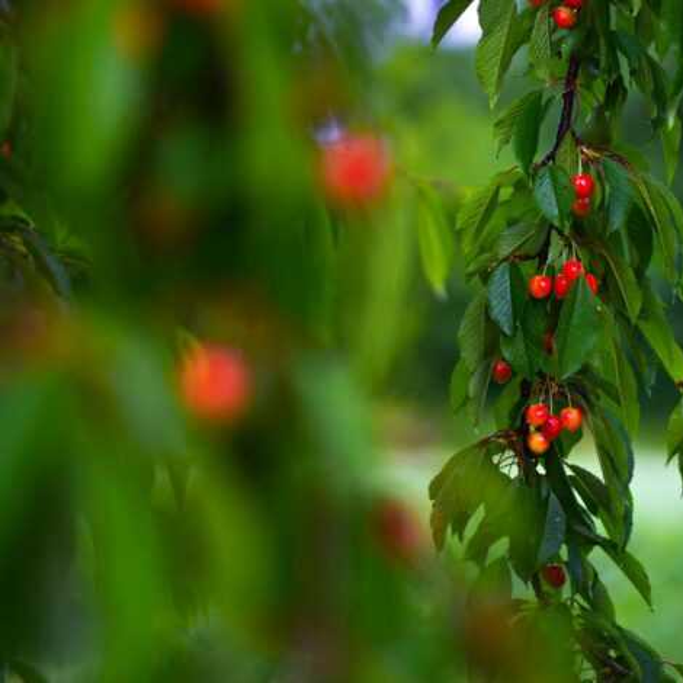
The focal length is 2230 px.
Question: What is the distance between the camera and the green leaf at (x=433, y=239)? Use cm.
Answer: 177.4 cm

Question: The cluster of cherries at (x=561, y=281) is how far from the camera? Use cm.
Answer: 173.1 cm

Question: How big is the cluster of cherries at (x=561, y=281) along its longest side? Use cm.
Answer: 5.2 cm

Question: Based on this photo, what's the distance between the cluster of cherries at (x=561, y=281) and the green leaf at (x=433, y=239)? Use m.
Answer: 0.116 m

